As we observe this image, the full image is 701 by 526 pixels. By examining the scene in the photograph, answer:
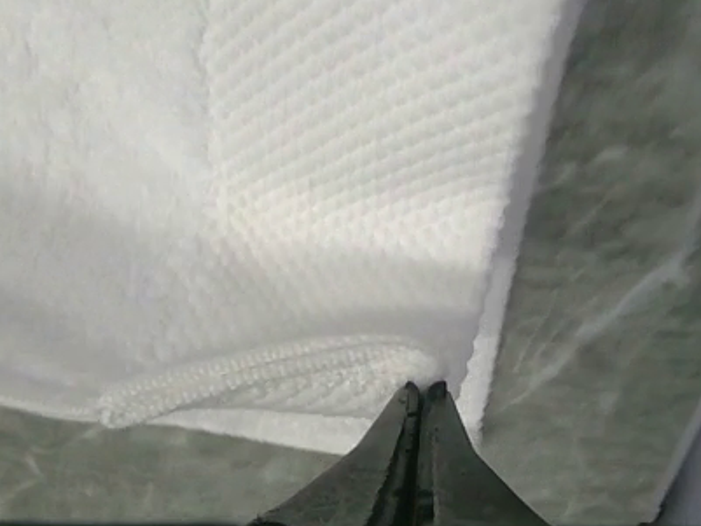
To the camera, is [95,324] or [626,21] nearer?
[626,21]

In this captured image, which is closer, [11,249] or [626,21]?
[626,21]

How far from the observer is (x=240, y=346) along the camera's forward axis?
8.13 inches

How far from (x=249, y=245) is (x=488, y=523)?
5.44 inches

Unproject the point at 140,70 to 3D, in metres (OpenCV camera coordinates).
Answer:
(-0.055, -0.050, 0.195)

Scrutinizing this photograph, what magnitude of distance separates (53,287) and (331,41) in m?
0.107

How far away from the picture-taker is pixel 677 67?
7.45 inches

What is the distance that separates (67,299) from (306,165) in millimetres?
82

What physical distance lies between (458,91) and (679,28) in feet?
0.215

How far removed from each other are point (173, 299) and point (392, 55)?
9.3 centimetres

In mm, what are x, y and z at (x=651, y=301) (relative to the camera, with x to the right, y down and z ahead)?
(102, 13, 222)

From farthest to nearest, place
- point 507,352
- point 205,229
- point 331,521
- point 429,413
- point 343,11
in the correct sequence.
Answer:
point 507,352 → point 205,229 → point 343,11 → point 429,413 → point 331,521

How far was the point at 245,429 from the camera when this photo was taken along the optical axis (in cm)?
25.1

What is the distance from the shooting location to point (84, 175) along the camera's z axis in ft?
0.666

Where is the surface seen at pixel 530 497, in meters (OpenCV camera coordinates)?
(0.072, 0.095, 0.265)

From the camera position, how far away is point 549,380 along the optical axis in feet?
0.784

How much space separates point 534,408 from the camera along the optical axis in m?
0.245

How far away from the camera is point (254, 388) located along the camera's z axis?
211 mm

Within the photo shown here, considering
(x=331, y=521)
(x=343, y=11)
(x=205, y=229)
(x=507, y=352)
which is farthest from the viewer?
(x=507, y=352)

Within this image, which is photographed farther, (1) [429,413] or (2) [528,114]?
(2) [528,114]

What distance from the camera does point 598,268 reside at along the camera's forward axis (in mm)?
218

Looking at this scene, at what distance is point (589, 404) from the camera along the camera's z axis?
9.56 inches

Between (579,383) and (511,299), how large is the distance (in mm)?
45
